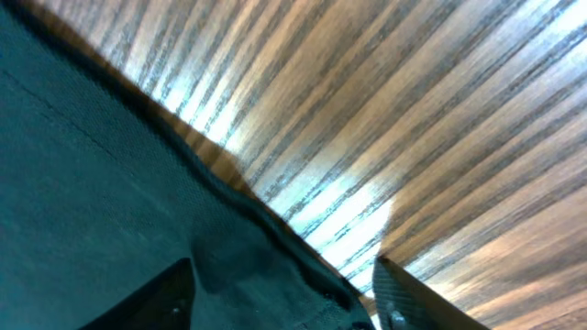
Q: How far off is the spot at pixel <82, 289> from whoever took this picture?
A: 4.6 inches or so.
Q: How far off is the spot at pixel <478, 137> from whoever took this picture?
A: 2.7 inches or so.
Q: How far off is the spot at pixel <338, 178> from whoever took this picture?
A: 3.1 inches or so.
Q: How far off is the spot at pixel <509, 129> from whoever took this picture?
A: 2.6 inches or so.
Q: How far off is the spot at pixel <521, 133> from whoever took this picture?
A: 2.6 inches or so.
